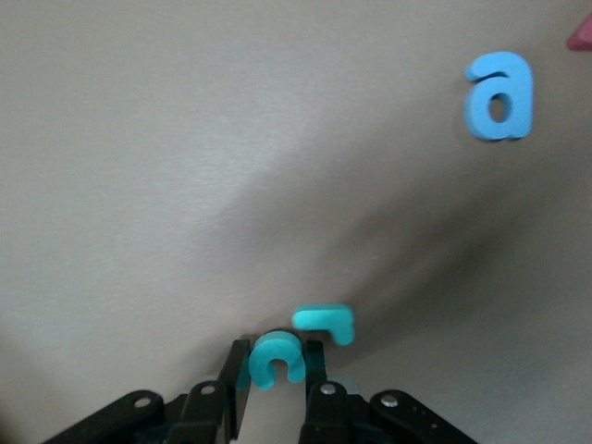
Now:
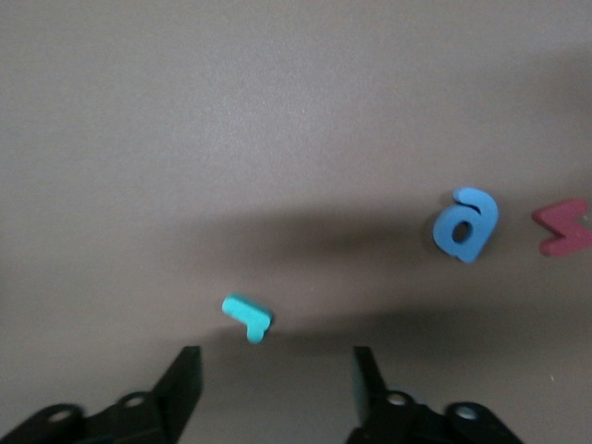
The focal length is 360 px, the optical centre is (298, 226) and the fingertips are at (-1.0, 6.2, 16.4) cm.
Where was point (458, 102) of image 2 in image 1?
out of view
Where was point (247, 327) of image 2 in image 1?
[331, 332]
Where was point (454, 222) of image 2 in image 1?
[485, 102]
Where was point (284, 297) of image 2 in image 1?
[352, 281]
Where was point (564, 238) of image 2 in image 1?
out of view
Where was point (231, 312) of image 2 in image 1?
[307, 324]
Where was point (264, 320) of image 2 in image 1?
[345, 315]
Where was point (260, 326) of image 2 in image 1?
[344, 323]
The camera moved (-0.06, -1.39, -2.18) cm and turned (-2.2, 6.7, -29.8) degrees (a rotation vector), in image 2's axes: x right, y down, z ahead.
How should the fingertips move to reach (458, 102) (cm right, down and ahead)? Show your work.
Same point in image 1: out of view, so can't triangulate
Depth ~ 16.9 cm
Right of the camera = (x - centre x) * depth / focal length = (458 - 298) * 16.9 / 360 = 7.5 cm
Down from the camera = (y - centre y) * depth / focal length = (102 - 226) * 16.9 / 360 = -5.8 cm
Offset = (right, down, depth) - fingertips = (7.5, -5.8, 16.9) - (-1.0, 6.2, 16.4) = (8.5, -12.0, 0.5) cm
Between the fingers? no
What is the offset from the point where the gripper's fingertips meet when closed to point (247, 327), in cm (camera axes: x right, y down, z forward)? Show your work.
Same point in image 1: (331, 332)
Lens distortion: small
Without the rotation = (331, 332) rotated by (2.2, -6.7, 29.8) degrees = (237, 310)
Disparity in y = 310 - 327 = -17 px
Pixels from centre = 310 - 226 = 84 px
Depth = (focal length * move down - pixels from centre * move ahead) / disparity = (360 * (-1.39) - 84 * (-2.18)) / (-17) = (-500.4 - (-183.12)) / (-17) = -317.28 / (-17) = 18.7 cm
Right of the camera = (x - centre x) * depth / focal length = (247 - 298) * 18.7 / 360 = -2.6 cm
Down from the camera = (y - centre y) * depth / focal length = (327 - 226) * 18.7 / 360 = 5.2 cm
Offset = (right, down, depth) - fingertips = (-2.6, 5.2, 18.7) - (-1.0, 6.2, 16.4) = (-1.6, -1.0, 2.3) cm
Between the fingers? no
